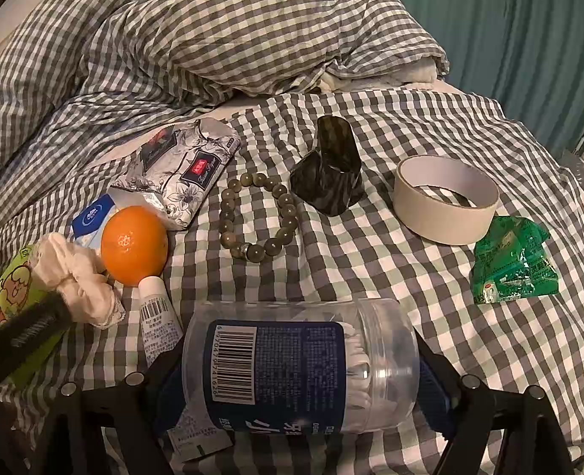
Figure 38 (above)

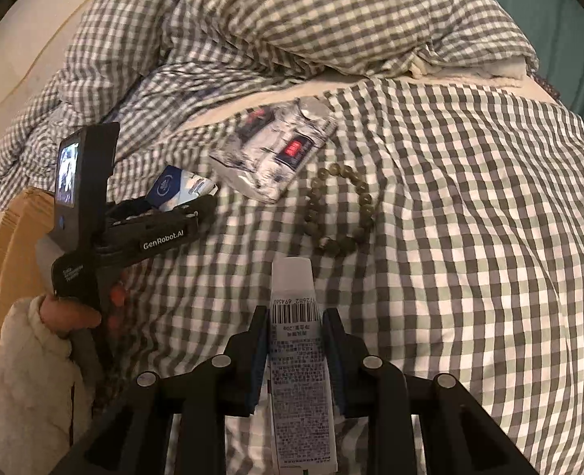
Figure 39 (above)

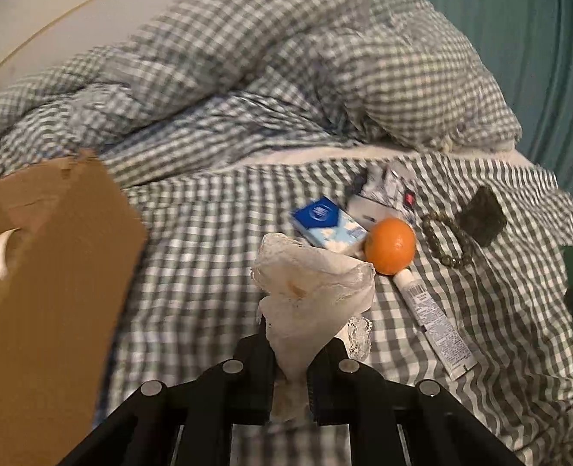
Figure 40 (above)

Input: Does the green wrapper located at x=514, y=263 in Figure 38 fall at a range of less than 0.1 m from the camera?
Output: nope
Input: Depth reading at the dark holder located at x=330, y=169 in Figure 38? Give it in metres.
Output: 0.171 m
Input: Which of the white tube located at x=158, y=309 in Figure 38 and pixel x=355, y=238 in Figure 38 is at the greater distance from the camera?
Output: pixel x=355, y=238 in Figure 38
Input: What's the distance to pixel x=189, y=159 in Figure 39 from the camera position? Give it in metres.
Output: 0.296 m
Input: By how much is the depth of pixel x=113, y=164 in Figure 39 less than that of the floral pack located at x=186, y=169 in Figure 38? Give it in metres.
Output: 0.077 m
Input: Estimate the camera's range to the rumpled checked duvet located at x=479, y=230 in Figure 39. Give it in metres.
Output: 0.160 m
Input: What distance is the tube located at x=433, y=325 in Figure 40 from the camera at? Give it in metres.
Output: 0.198 m
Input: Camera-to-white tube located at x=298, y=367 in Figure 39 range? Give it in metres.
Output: 0.099 m
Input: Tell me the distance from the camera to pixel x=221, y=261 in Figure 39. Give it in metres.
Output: 0.216 m
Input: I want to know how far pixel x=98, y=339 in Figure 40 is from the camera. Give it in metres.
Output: 0.159 m
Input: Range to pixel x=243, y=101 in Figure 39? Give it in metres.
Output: 0.347 m
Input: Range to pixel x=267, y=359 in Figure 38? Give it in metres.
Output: 0.076 m
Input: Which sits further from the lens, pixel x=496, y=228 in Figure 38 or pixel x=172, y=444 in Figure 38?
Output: pixel x=496, y=228 in Figure 38
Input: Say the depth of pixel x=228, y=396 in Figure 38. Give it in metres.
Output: 0.071 m
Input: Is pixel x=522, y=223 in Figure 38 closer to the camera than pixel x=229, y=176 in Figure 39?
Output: yep
